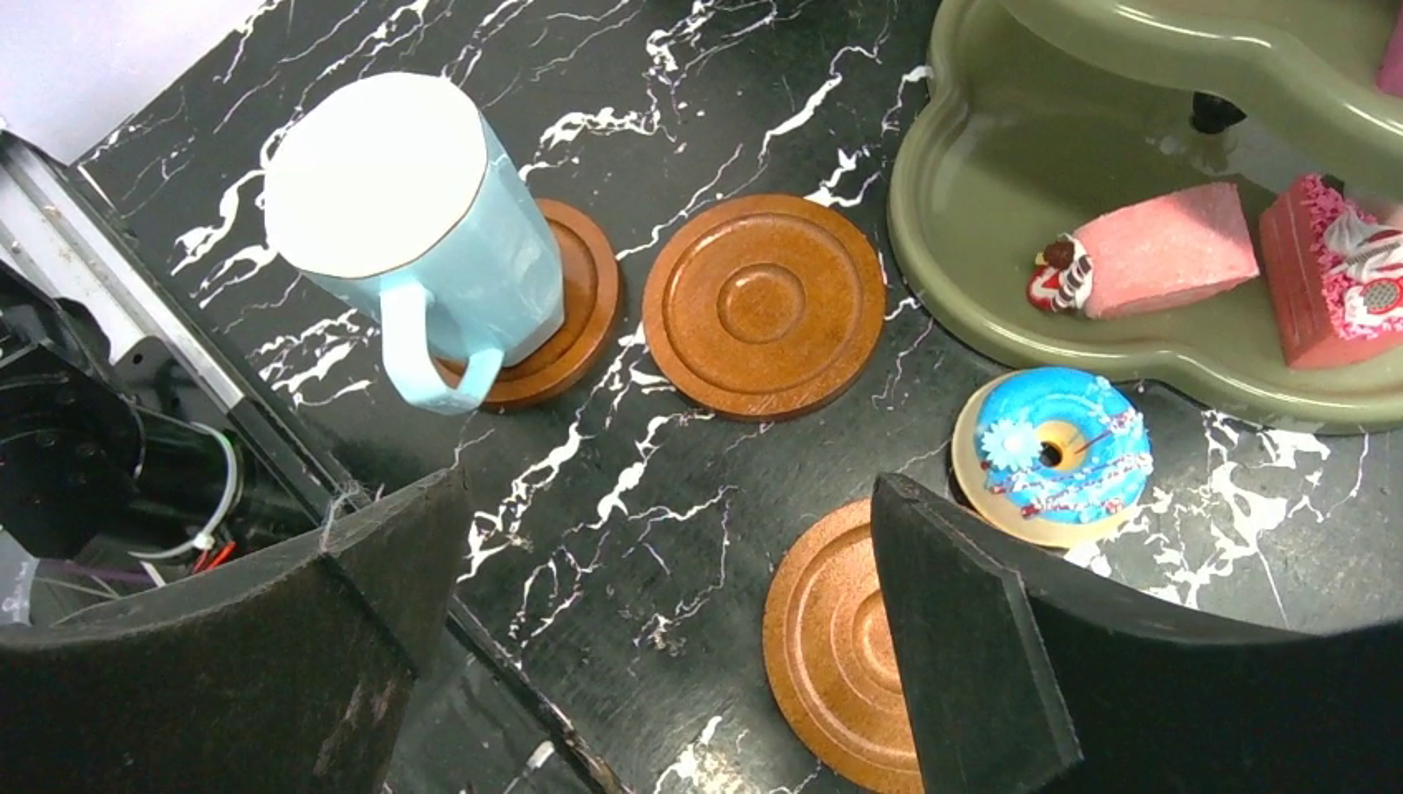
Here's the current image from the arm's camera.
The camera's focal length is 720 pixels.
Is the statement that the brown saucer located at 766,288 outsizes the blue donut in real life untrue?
No.
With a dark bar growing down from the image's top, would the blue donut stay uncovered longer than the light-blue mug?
Yes.
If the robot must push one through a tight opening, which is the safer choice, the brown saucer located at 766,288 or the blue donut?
The blue donut.
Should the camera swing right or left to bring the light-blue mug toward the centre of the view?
Left.
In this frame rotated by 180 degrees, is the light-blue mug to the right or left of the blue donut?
Right.
